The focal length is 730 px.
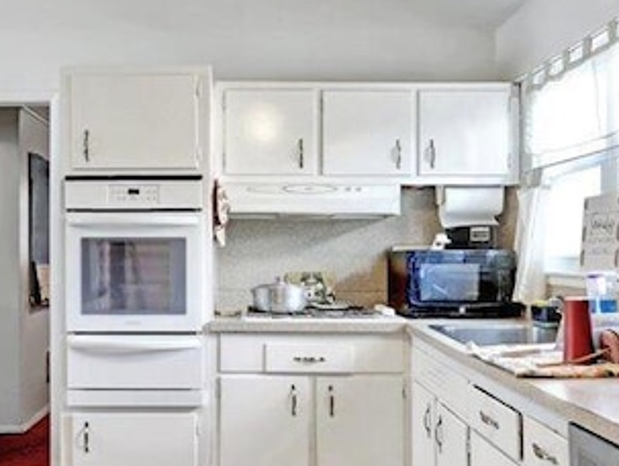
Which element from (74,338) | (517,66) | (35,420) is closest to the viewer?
(74,338)

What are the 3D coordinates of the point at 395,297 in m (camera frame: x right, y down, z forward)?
(0.45, 0.35, 3.98)

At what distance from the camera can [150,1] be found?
3.94 m

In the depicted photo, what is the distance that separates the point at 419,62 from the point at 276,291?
1.51m

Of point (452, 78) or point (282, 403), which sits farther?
point (452, 78)

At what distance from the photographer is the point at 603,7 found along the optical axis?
2.99 m

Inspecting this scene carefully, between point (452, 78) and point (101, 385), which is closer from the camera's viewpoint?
point (101, 385)

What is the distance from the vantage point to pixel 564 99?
3.32 metres

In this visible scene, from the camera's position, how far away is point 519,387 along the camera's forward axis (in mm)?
1899

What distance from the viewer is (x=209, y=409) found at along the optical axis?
11.0ft

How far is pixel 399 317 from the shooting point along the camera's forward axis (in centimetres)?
357

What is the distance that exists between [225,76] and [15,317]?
2.20 m

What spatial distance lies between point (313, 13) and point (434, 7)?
634mm

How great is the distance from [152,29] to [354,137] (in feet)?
4.12

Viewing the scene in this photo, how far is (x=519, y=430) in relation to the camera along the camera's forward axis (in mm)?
2029

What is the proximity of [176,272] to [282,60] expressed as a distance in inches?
54.6

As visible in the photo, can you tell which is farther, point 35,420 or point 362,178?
point 35,420

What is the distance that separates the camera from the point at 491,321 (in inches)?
136

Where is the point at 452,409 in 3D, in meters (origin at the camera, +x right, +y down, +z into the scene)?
(0.51, 0.64, 2.68)

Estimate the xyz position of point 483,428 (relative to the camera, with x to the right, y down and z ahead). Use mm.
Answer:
(541, 617, 2344)

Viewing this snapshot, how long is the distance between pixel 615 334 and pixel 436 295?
1.54 metres

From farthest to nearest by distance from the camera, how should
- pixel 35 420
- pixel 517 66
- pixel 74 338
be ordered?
pixel 35 420 → pixel 517 66 → pixel 74 338

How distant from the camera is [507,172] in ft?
12.6
